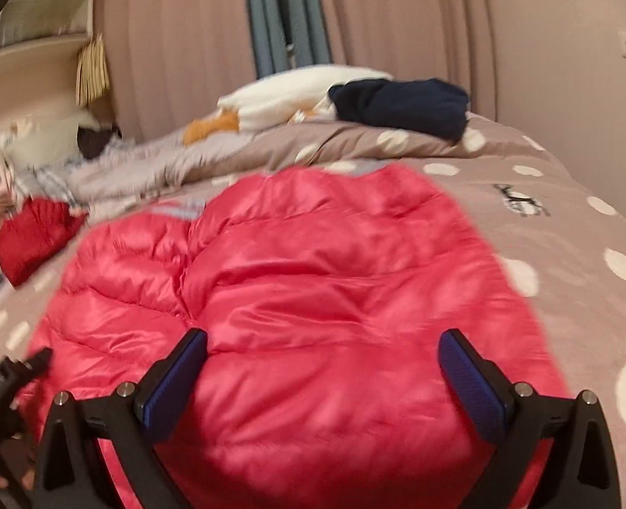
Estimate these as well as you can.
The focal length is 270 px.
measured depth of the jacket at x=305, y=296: 125 millimetres
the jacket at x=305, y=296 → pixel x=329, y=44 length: 1405 millimetres
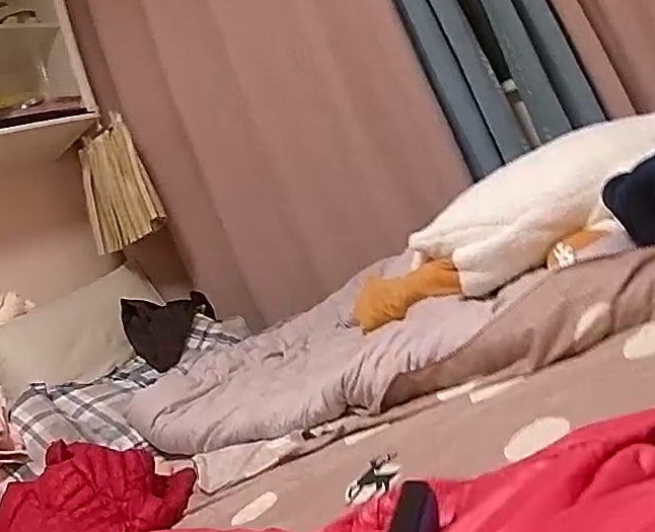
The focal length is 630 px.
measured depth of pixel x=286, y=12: 1798 millimetres
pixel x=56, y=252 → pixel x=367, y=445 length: 1656 millimetres
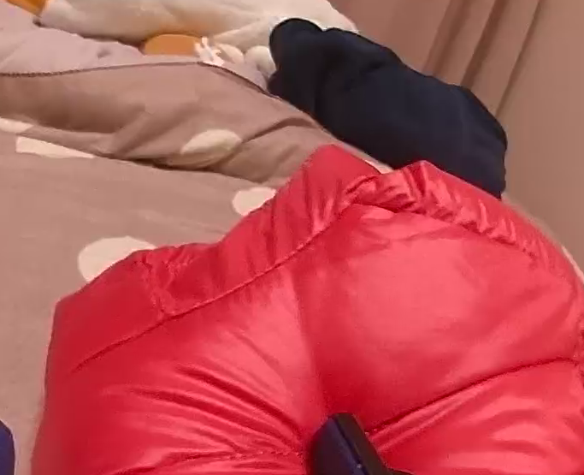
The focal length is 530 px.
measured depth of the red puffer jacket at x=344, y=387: 125 millimetres
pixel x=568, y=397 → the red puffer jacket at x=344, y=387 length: 67 millimetres
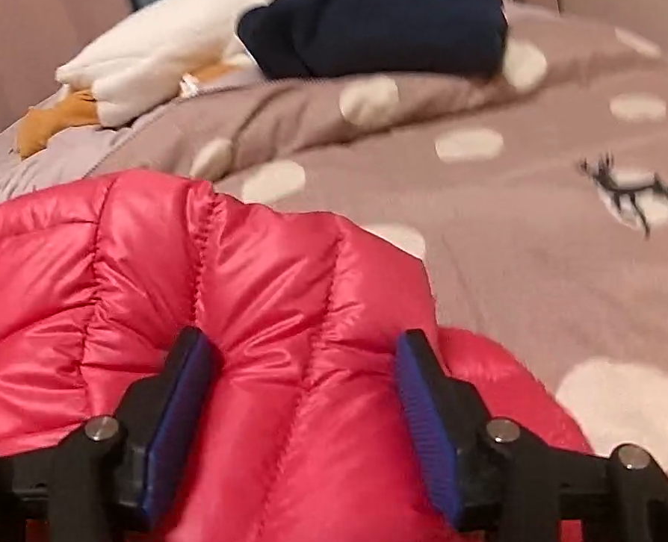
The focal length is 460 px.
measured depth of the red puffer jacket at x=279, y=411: 100 millimetres
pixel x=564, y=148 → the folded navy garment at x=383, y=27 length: 255 millimetres
